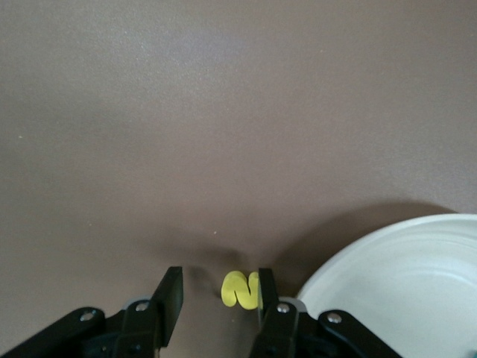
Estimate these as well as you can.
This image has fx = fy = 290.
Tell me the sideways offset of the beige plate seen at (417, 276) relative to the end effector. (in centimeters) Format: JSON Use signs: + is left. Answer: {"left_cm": -11.6}
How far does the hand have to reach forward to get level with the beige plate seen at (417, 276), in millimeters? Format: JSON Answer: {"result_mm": 5}
